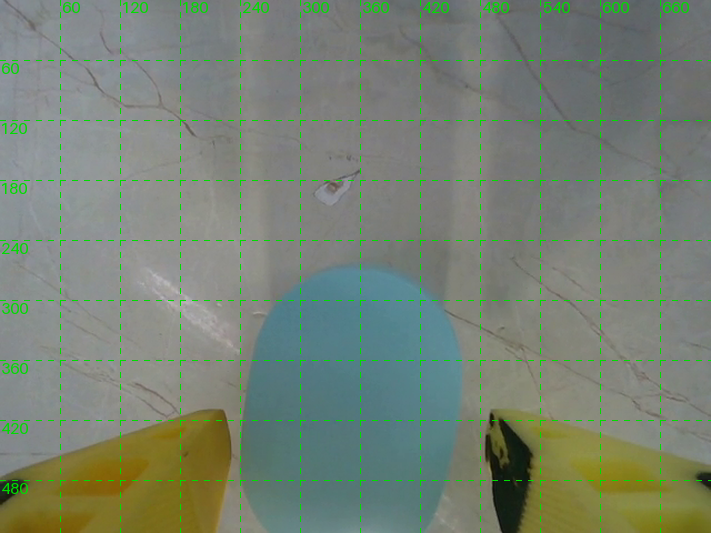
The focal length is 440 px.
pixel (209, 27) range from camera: 4 in
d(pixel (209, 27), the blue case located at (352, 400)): 4 in
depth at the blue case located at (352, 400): 3 in
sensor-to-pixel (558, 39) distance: 4 in
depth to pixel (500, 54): 4 in
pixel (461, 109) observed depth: 4 in
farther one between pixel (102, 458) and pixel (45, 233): pixel (45, 233)
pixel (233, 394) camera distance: 4 in
